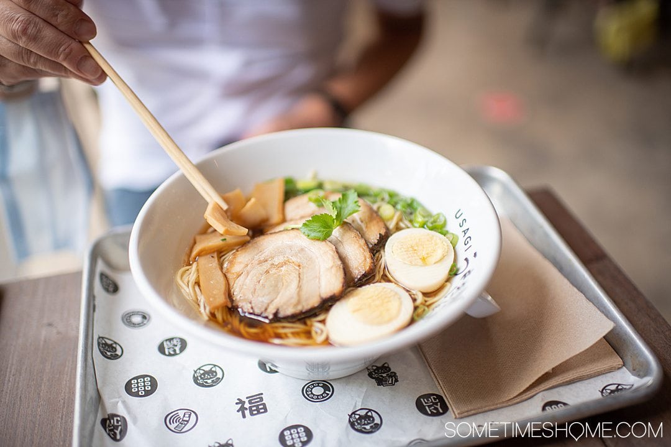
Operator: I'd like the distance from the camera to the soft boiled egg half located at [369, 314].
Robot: 397 mm
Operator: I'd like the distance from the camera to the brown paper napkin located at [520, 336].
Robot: 430 mm
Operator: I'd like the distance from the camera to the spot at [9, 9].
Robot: 411 mm
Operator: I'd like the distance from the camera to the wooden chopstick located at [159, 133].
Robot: 442 mm
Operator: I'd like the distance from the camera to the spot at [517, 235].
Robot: 502 mm
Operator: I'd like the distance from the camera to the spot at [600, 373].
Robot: 414 mm
